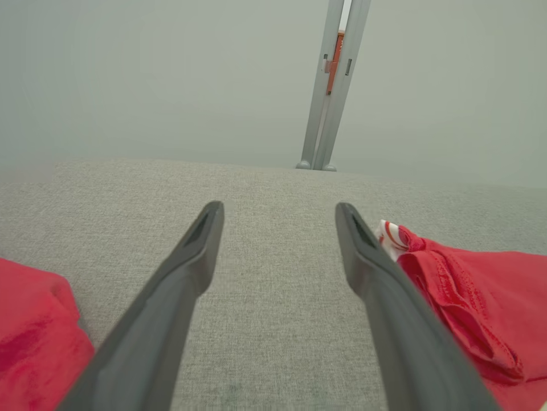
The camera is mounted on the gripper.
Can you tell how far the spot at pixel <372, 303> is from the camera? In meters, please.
0.077 meters, roughly.

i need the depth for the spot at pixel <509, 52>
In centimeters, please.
Close to 62.5 centimeters.

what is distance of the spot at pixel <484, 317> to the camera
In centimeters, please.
About 17.4 centimeters.

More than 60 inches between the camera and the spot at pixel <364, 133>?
No.

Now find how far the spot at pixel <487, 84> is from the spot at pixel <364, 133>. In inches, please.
roughly 12.5 inches

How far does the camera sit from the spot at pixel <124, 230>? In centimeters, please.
Close to 26.1 centimeters.

